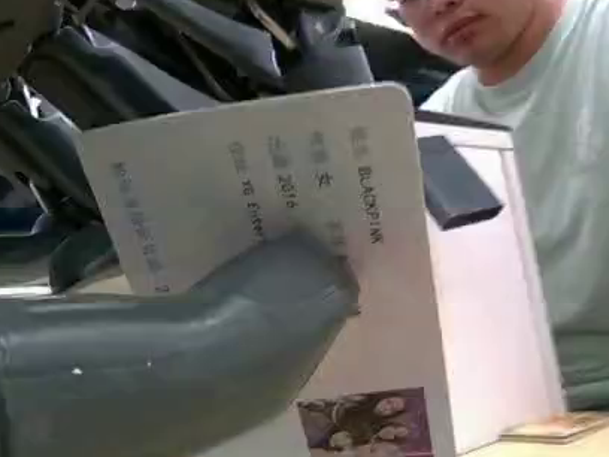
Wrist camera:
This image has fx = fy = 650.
- the surface at (514, 220) camera depth: 54.5 centimetres
- closest between the surface at (456, 3) and the surface at (479, 427): the surface at (479, 427)
- the surface at (520, 447) camera depth: 46.0 centimetres
- depth reading for the surface at (509, 230): 53.8 centimetres
- depth to the surface at (557, 79): 70.7 centimetres
- the surface at (479, 427) → the surface at (456, 3) length: 43.0 centimetres
